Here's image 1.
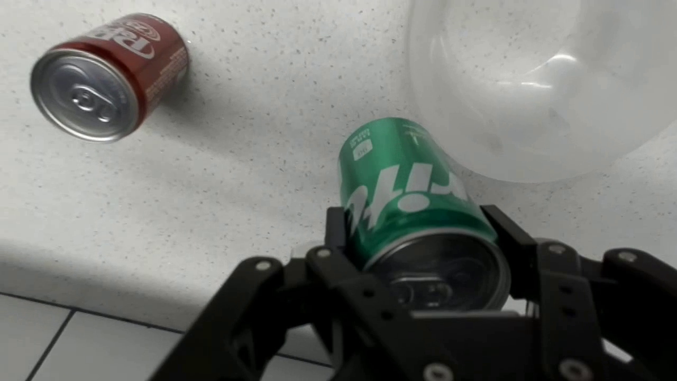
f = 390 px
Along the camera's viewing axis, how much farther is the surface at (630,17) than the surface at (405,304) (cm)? Roughly 16.0cm farther from the camera.
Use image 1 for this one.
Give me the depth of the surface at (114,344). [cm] The camera is 46.1cm from the surface at (114,344).
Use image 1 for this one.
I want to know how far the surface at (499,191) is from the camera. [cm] About 38.1cm.
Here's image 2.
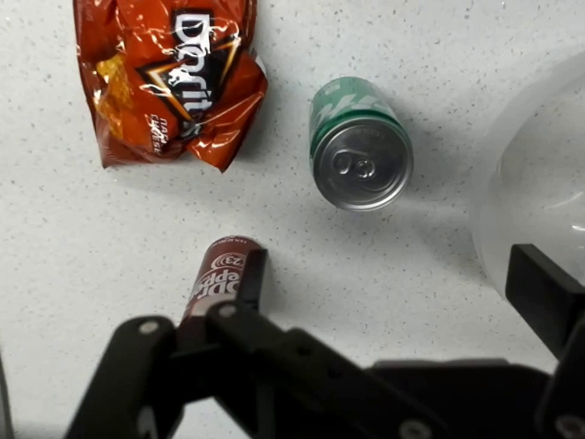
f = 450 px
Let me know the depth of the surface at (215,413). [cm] I'd say 47.4cm.
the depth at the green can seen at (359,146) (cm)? I'd estimate 22.7cm.
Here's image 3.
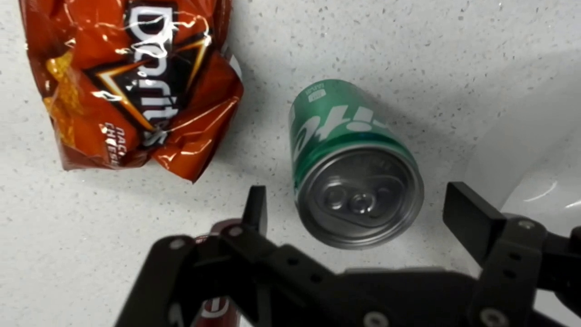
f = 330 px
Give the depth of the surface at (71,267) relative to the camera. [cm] It's roughly 28.7cm from the lens.
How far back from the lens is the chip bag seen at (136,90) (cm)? Around 16.9cm.
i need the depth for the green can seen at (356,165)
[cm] Maybe 12.8cm.
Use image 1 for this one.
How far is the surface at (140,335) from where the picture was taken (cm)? Looks like 47.5cm.
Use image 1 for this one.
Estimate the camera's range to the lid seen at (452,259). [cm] Roughly 13.0cm.
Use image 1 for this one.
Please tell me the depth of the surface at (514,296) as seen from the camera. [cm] Somewhere near 13.9cm.
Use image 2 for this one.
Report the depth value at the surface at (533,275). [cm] Looks like 14.2cm.
